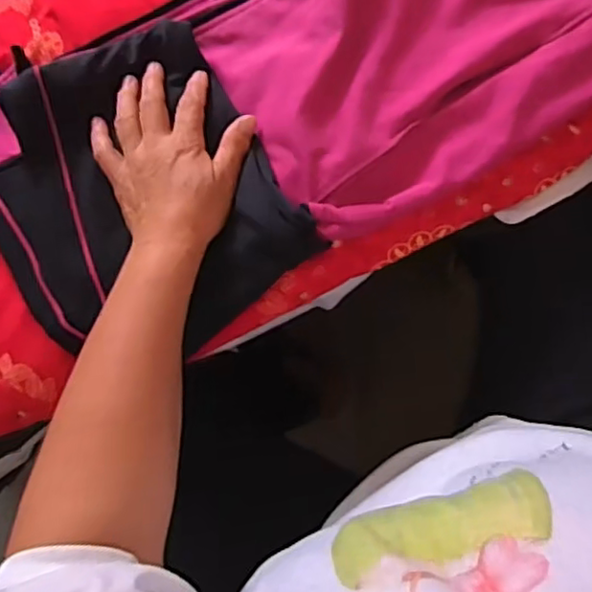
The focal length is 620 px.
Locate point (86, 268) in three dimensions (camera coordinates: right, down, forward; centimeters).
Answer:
(-15.5, -2.4, 49.0)

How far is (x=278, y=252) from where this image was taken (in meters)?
0.46

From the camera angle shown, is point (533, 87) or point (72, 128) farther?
point (72, 128)

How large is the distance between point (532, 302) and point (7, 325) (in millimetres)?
441

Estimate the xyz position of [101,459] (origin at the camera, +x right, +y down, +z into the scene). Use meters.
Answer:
(-0.111, 0.091, 0.399)

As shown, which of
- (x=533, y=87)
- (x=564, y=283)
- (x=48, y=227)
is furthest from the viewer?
(x=564, y=283)

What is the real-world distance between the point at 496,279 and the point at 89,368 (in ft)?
1.17

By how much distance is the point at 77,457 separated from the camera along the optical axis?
39.6cm

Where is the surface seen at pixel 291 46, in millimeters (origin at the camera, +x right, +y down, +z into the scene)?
(-3, -200, 477)

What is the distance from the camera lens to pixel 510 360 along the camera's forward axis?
1.855 ft

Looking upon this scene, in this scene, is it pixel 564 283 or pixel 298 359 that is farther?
pixel 298 359

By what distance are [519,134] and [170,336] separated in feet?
0.96

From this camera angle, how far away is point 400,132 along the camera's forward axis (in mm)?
459

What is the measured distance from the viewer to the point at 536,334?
56.5 cm

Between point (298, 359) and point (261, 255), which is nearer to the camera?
point (261, 255)

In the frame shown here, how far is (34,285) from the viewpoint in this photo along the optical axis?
50.3 centimetres

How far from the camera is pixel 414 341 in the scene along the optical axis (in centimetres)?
97.9

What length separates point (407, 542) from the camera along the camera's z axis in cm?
31.9

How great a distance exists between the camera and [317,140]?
0.47 m

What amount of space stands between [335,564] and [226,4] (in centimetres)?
42.4

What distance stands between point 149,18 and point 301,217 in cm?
22.8

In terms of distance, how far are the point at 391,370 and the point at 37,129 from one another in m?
0.65

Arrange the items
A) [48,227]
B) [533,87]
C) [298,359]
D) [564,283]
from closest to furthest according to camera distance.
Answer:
[533,87] < [48,227] < [564,283] < [298,359]
